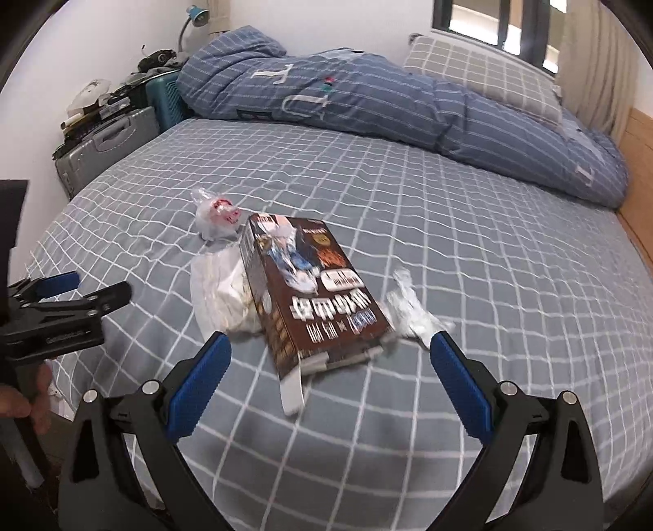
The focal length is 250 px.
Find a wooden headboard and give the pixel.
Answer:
(637,163)

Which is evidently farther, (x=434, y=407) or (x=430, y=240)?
(x=430, y=240)

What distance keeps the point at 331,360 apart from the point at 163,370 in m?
0.167

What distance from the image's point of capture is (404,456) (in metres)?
0.156

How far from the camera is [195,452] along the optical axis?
5.69 inches

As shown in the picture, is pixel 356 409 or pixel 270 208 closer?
pixel 356 409

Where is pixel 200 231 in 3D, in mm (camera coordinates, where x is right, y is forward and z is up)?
(-181, 308, 47)

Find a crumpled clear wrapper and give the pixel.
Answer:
[412, 311]

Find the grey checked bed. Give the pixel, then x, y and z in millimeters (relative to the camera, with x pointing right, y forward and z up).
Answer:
[469, 245], at (214, 351, 32)

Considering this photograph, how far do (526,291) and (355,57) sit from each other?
76.6 centimetres

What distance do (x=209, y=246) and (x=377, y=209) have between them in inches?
10.37

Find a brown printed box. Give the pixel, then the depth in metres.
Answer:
(310,290), 0.201 metres

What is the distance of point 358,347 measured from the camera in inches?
7.59

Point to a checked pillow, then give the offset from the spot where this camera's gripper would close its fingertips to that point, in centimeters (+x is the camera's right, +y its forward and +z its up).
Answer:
[482,78], offset (50.7, 43.0, 67.6)

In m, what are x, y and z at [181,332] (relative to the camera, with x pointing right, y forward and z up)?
(-0.159, 0.225, -0.070)

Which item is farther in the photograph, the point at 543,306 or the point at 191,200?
the point at 191,200

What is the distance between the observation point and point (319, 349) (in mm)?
168

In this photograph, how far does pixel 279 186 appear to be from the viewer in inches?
17.10

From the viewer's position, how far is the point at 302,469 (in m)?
0.148

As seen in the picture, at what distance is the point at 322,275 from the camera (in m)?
0.218

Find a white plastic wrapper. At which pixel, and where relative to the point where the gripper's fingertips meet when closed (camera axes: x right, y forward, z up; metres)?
(223, 294), offset (-0.109, 0.101, 0.009)

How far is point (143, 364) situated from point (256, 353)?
0.126m

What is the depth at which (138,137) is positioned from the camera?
65.3cm
